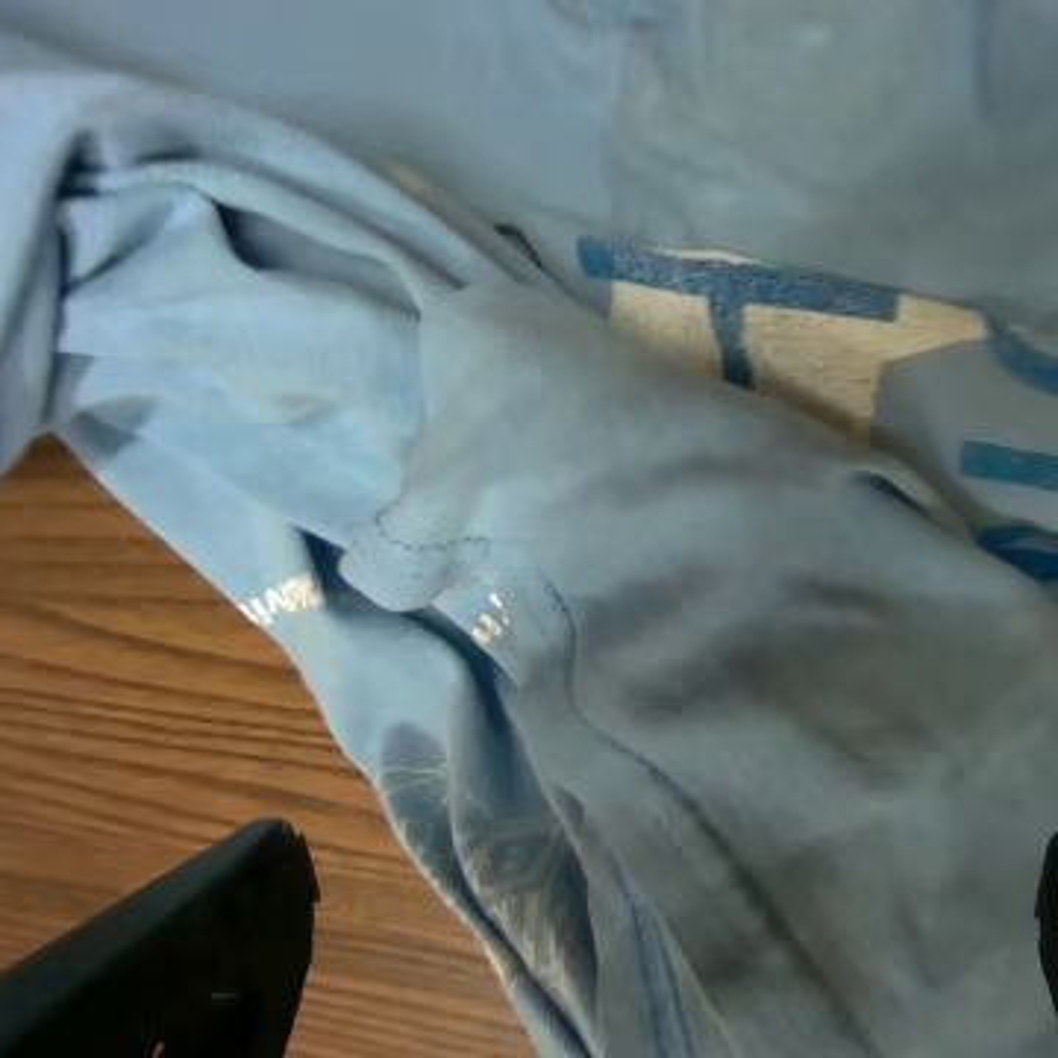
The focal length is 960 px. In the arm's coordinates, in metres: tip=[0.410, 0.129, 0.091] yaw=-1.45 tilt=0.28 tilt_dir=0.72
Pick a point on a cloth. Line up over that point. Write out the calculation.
Cloth: at (736, 662)
Where the gripper would land: (723, 706)
Offset right in the image ≈ 0.001 m
Offset up in the image ≈ 0.006 m
Image right, in the arm's axes = (cos(yaw), sin(yaw)) = (cos(-1.45), sin(-1.45)) = (0.121, -0.993)
Image up, in the arm's axes = (-sin(yaw), cos(yaw)) = (0.993, 0.121)
Move = offset right × image right + offset up × image up = 0.001 × (0.121, -0.993) + 0.006 × (0.993, 0.121) = (0.006, 0.000) m
New position = tip + move = (0.410, 0.129) + (0.006, 0.000) = (0.416, 0.129) m
Distance to move = √(0.006² + 0.000²) = 0.006 m
Lined up before moving (within 0.02 m)? 0.006 < 0.02, so yes
